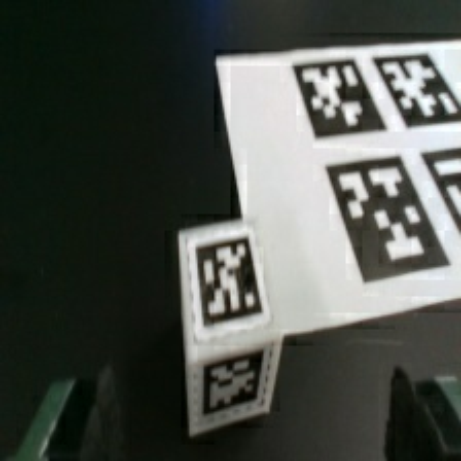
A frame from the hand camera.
Operator: How far does the block seen at column 233, row 334 lie from the point of view of this shot?
Robot: Roughly 10.2cm.
Operator: Any idea how wide the block seen at column 233, row 334 is?
Robot: Roughly 3.0cm.
